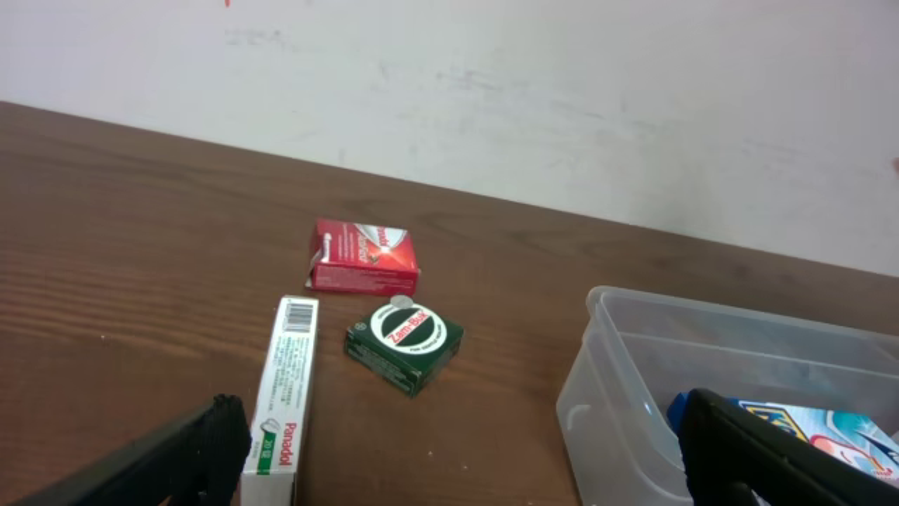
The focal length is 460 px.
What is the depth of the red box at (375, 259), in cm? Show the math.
Physical size ≈ 8.6 cm
Endpoints: (312, 253), (416, 264)
Size in pixels = √((416 - 312)² + (264 - 253)²) = 105 px
Distance = focal length × physical size / size in pixels = 460 × 8.6 / 105 = 37.7 cm
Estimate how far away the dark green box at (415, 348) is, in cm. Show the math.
Physical size ≈ 6.4 cm
Endpoints: (369, 317), (442, 366)
Size in pixels = √((442 - 369)² + (366 - 317)²) = 88 px
Distance = focal length × physical size / size in pixels = 460 × 6.4 / 88 = 33.5 cm
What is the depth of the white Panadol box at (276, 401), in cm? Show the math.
Physical size ≈ 2.4 cm
Endpoints: (258, 398), (306, 407)
Size in pixels = √((306 - 258)² + (407 - 398)²) = 49 px
Distance = focal length × physical size / size in pixels = 460 × 2.4 / 49 = 22.5 cm
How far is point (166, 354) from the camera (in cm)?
29.4
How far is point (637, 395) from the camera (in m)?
0.232
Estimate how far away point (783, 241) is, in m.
0.695
